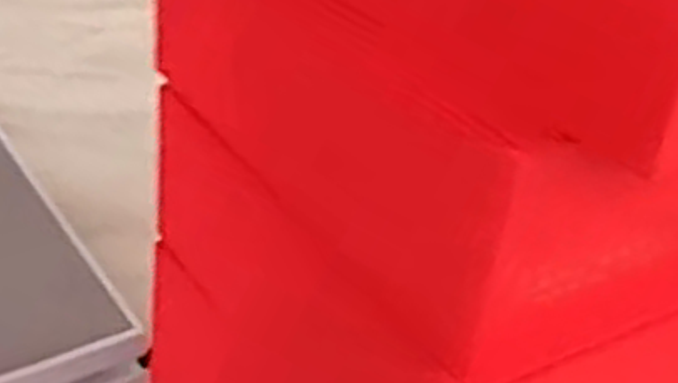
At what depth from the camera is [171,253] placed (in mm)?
611

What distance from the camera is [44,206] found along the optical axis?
3.241ft

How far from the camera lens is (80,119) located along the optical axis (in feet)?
4.53

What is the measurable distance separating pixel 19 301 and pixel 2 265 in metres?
0.04

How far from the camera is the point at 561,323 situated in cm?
42.4

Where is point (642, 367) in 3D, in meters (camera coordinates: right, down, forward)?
(0.120, 0.070, 0.476)

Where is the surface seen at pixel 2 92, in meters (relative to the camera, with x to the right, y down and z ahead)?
(-0.403, -0.119, 1.356)

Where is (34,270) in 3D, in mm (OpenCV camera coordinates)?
(-253, 65, 938)

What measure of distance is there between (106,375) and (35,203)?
7.38 inches

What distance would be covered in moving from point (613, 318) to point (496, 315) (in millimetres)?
68

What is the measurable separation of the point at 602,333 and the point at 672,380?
0.219 feet

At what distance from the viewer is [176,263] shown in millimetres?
611

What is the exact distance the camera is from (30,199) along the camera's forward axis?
995 mm

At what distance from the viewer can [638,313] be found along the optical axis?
1.477 feet

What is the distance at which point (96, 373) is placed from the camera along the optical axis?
2.863 feet

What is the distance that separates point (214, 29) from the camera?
20.50 inches

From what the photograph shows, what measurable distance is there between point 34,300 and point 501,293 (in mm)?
606
